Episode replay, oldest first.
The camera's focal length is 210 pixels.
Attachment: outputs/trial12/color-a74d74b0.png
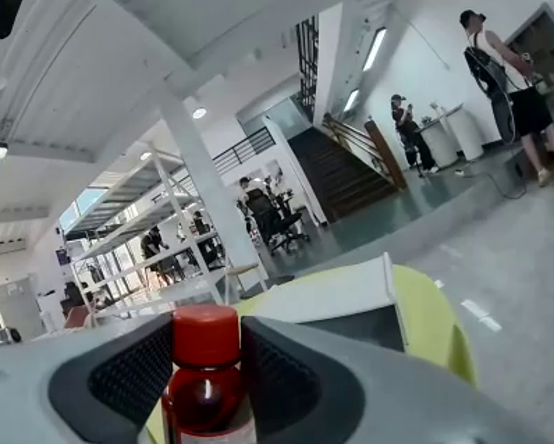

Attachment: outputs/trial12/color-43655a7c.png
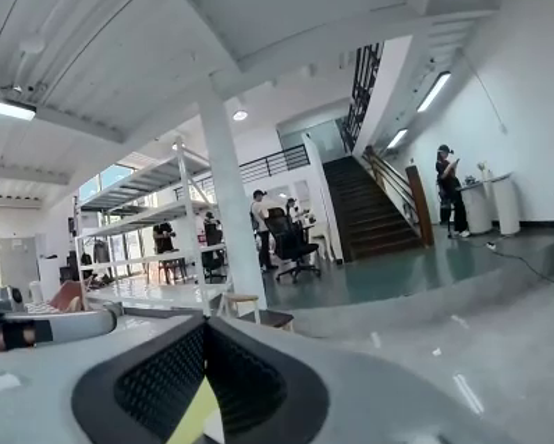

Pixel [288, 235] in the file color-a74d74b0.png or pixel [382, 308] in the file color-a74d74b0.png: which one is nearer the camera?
pixel [382, 308] in the file color-a74d74b0.png
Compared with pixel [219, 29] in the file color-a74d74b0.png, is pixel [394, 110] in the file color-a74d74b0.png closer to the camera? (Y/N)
N
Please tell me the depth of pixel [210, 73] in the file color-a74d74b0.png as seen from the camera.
6.2 feet
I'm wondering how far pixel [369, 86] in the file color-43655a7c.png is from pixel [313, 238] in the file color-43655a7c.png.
10.6 feet
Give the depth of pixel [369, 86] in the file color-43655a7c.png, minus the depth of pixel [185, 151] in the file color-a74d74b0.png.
6.3 feet
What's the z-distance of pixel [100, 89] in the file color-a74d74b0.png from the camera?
4.6 feet
